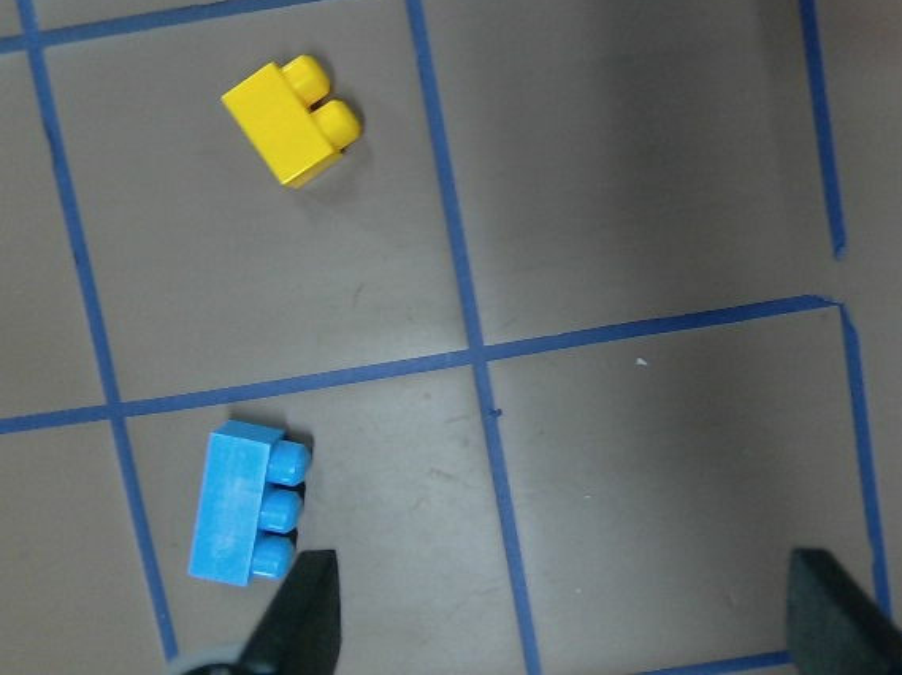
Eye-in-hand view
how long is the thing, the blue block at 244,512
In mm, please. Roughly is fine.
~98 millimetres.
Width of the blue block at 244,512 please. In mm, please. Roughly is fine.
~59 millimetres.
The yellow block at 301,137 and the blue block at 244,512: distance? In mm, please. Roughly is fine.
~233 millimetres.
